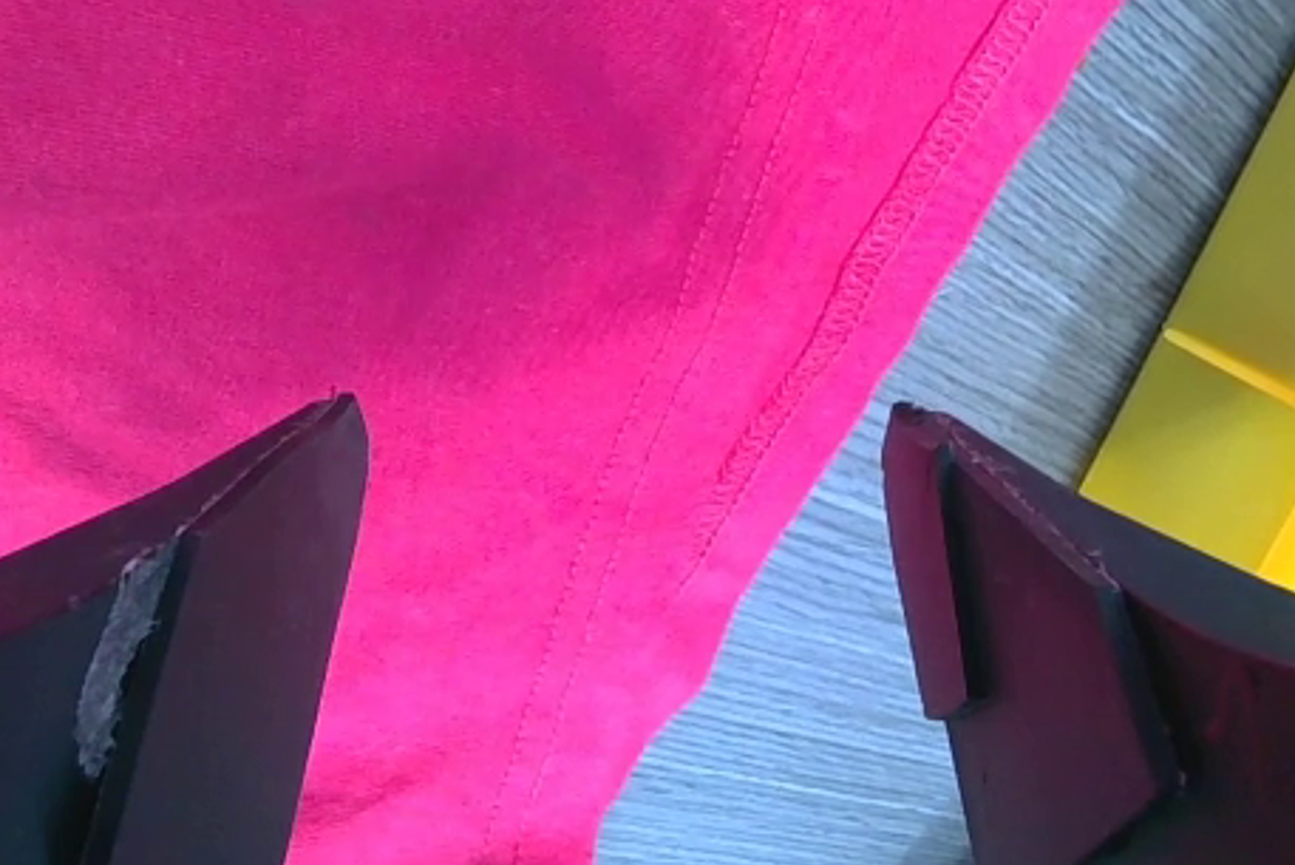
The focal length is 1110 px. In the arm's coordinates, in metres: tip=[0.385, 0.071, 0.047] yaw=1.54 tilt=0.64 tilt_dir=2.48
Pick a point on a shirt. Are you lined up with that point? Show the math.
Shirt: at (446, 131)
Spot straight below the gripper: (554, 351)
Error right in the picture: about -0.015 m
Error up in the picture: about 0.037 m
Picture right, in the arm's axes = (cos(yaw), sin(yaw)) = (cos(1.54), sin(1.54)) = (0.031, 1.000)
Picture up, in the arm's axes = (-sin(yaw), cos(yaw)) = (-1.000, 0.031)
Move = error right * picture right + error up * picture up = -0.015 * (0.031, 1.000) + 0.037 * (-1.000, 0.031) = (-0.037, -0.014) m
New position = tip + move = (0.385, 0.071) + (-0.037, -0.014) = (0.348, 0.057) m
Distance to move = sqrt((-0.037)^2 + (-0.014)^2) = 0.040 m
Lined up (within 0.02 m)? 0.040 >= 0.02, so no
